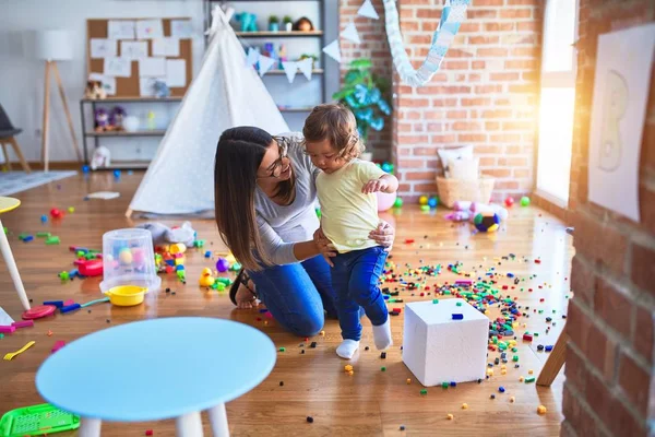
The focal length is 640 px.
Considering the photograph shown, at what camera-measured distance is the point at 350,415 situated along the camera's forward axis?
64.4 inches

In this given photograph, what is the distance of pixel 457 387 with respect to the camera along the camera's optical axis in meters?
1.78

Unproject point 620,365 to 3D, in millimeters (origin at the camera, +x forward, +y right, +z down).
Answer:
(1017, 468, 235)

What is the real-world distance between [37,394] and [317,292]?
36.0 inches

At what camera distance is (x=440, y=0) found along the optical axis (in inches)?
168

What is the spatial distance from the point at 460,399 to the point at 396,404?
174 millimetres

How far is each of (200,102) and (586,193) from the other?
10.9ft

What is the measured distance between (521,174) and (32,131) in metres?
4.94

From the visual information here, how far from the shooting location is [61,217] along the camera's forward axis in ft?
13.6

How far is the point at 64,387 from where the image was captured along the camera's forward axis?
991mm

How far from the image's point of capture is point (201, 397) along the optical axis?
0.94 metres

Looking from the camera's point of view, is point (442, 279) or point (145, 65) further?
point (145, 65)

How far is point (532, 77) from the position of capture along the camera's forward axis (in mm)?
4359

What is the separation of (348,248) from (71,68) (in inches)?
221

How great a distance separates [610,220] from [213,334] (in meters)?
0.72

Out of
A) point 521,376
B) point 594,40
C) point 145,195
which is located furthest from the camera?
point 145,195

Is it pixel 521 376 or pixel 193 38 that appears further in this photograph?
pixel 193 38

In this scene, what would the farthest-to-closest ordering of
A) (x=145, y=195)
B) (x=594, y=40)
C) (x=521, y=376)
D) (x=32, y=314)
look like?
1. (x=145, y=195)
2. (x=32, y=314)
3. (x=521, y=376)
4. (x=594, y=40)

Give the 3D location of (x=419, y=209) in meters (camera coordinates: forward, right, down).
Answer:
(4.30, 0.62, -0.06)

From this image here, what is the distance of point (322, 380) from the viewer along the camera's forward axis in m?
1.83

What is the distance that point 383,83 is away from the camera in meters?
5.29

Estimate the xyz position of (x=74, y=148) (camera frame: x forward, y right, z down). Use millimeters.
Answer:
(6609, -2625, -731)
